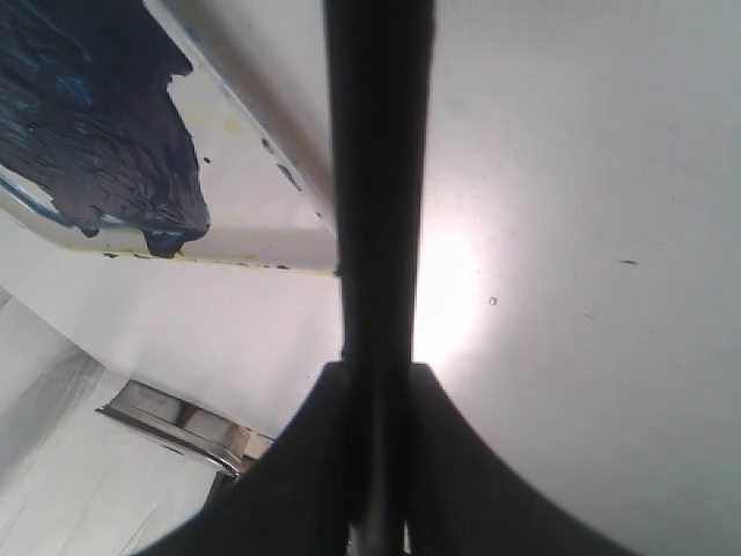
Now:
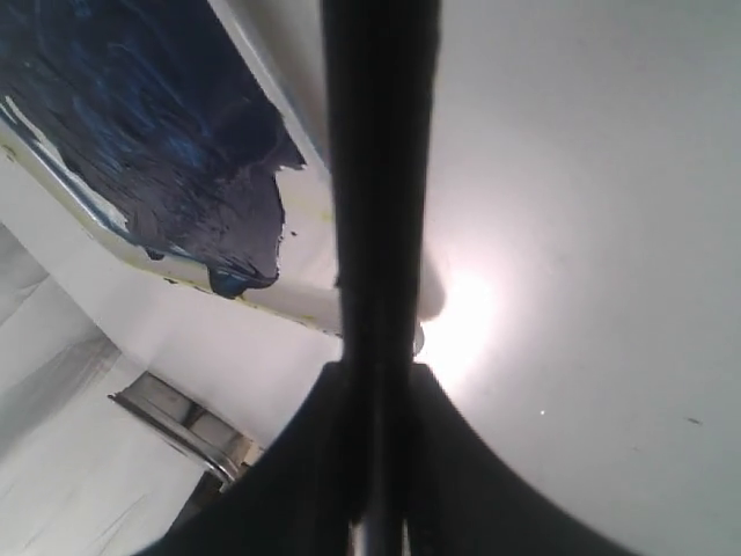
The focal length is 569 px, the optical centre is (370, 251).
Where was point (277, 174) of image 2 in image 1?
[169, 88]
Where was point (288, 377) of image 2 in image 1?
[257, 340]
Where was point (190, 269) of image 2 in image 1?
[126, 237]
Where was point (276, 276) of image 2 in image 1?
[207, 219]
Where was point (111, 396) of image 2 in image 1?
[99, 410]
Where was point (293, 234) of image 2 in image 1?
[207, 161]
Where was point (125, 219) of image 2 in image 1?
[50, 196]
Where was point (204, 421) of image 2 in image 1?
[197, 417]
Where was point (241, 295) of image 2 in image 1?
[179, 252]
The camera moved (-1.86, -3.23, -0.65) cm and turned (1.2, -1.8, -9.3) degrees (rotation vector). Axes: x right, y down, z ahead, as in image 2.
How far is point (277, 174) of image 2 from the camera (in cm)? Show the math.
Match in image 1: (169, 88)
Lens distortion: small
Corrected for the turn = (169, 88) rotated by (-1.2, 1.8, 9.3) degrees = (217, 74)
Parallax in y = 74 - 174 = -100 px
Pixels from centre = 74 - 251 = -177 px
Depth = (focal length · move down - pixels from centre · move ahead) / parallax = (569 · (-3.23) - (-177) · (-0.65)) / (-100) = (-1837.87 - 115.05) / (-100) = -1952.92 / (-100) = 19.5 cm
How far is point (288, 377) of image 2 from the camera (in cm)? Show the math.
Match in image 1: (257, 340)
Lens distortion: small
Corrected for the turn = (257, 340) rotated by (-1.2, 1.8, 9.3) degrees = (261, 334)
Parallax in y = 334 - 377 = -43 px
Pixels from centre = 334 - 251 = 83 px
Depth = (focal length · move down - pixels from centre · move ahead) / parallax = (569 · (-3.23) - 83 · (-0.65)) / (-43) = (-1837.87 - (-53.95)) / (-43) = -1783.92 / (-43) = 41.5 cm
